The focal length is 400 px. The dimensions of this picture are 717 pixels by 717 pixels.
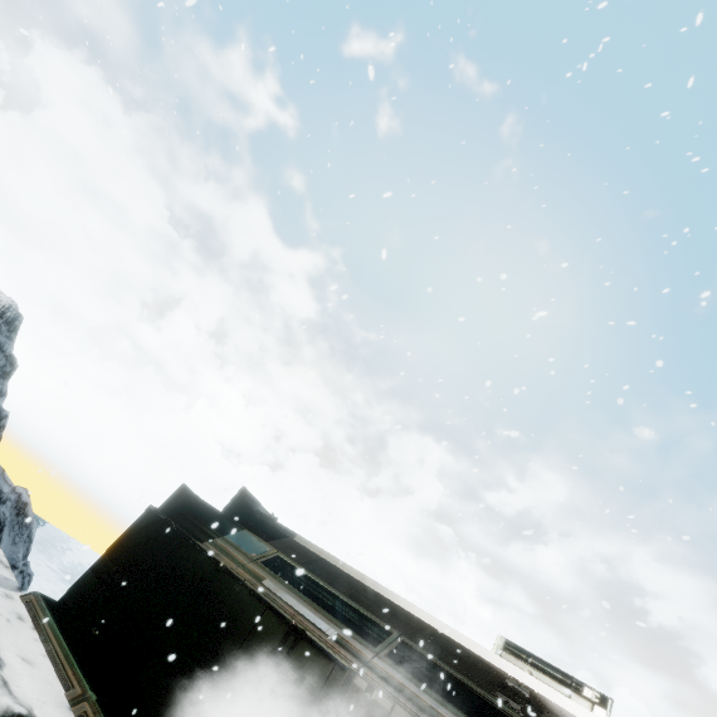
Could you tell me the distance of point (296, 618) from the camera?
7.48 m

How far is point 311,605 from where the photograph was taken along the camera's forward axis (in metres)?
7.89

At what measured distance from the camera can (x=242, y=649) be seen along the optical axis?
23.3 ft

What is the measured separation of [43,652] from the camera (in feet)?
24.7

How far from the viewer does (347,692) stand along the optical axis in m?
6.25

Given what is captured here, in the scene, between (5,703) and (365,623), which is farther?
(365,623)

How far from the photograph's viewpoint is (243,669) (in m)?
6.83

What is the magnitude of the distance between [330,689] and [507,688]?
3552 mm

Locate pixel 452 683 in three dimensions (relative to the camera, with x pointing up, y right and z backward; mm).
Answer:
(-8217, 2351, -9943)

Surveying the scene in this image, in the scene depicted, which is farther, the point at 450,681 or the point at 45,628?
the point at 450,681

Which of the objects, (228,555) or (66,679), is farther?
(228,555)

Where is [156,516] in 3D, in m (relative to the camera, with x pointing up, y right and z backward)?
(-4.15, -5.23, -10.45)

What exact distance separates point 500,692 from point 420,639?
5.49 ft

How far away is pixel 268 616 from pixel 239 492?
6037mm

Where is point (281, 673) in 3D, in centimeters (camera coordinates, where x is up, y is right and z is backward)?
(-522, -127, -657)

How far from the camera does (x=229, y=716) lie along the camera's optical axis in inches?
251

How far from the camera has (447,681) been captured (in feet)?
32.9

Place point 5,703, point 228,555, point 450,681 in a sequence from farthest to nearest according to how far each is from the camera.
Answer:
1. point 450,681
2. point 228,555
3. point 5,703

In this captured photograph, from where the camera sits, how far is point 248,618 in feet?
24.6

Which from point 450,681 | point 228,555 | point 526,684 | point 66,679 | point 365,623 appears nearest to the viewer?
point 66,679

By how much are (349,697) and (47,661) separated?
5.67m

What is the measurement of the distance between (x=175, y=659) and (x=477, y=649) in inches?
237

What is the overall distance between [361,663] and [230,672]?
228 cm
